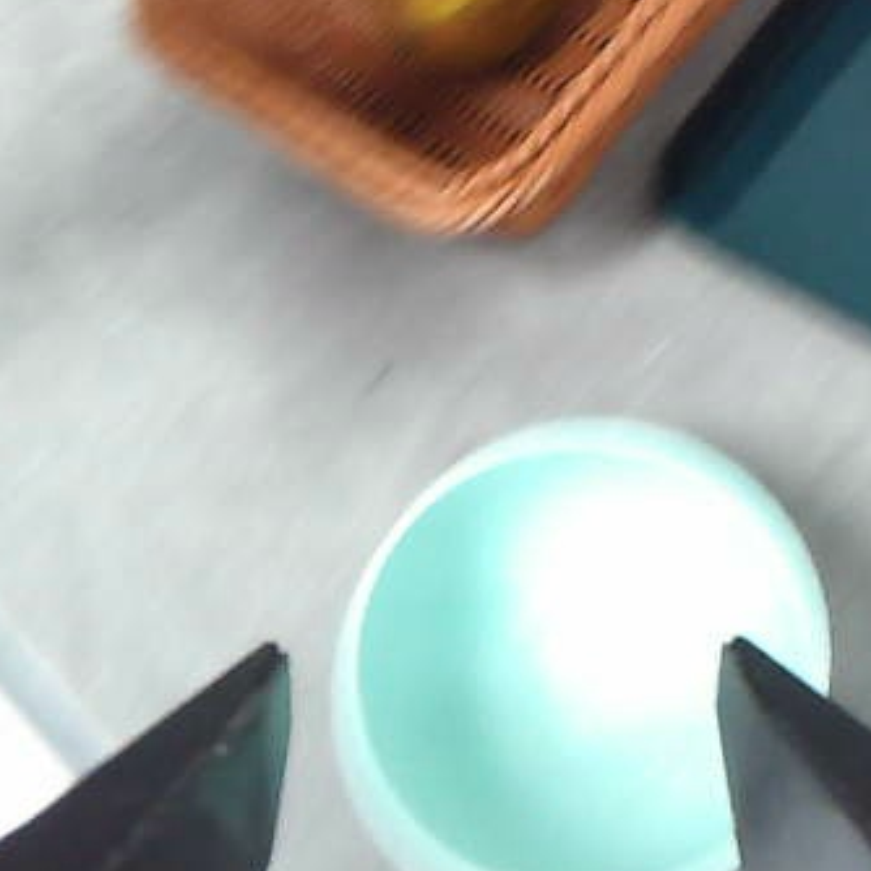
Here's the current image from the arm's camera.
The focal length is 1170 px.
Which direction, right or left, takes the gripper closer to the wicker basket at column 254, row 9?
left

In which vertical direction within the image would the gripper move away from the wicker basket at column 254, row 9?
down

